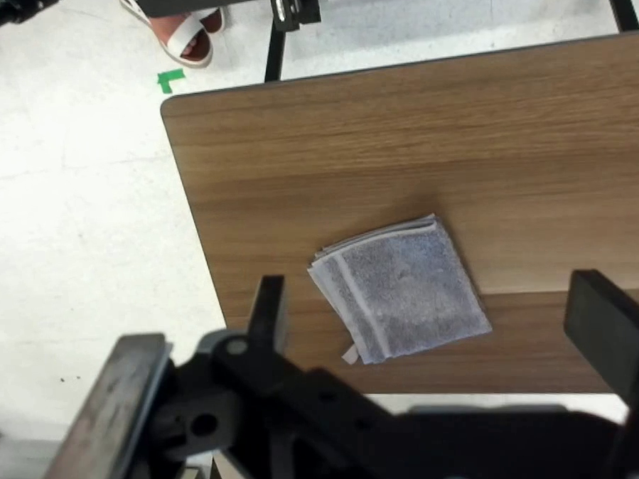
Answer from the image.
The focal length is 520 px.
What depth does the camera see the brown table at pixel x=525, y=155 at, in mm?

I'd estimate 537 mm.

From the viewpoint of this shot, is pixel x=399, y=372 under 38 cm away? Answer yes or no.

No.

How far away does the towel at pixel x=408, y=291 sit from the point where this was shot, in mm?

Around 606 mm.

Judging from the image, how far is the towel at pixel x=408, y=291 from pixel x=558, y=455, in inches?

~20.7 in

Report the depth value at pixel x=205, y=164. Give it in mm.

624 mm.

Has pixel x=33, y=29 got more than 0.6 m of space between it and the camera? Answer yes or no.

Yes.

